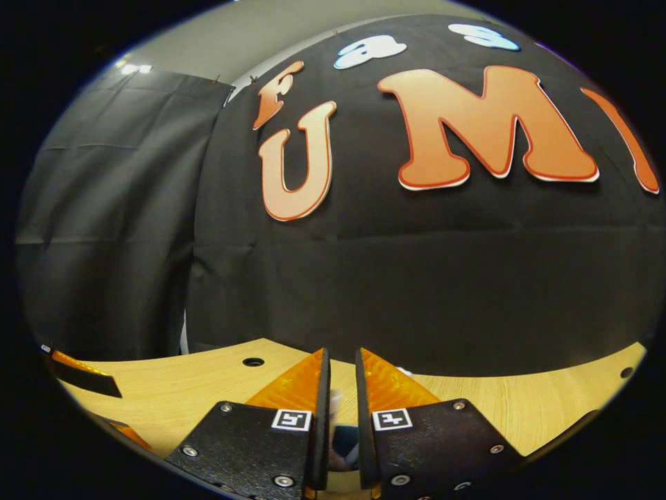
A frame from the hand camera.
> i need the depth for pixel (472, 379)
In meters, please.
0.265m
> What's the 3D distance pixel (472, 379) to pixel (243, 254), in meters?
0.643m
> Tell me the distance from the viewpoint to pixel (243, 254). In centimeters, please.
59.9cm
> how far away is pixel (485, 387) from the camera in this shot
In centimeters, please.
22.9cm
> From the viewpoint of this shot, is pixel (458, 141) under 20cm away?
No
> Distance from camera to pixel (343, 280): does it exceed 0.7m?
No
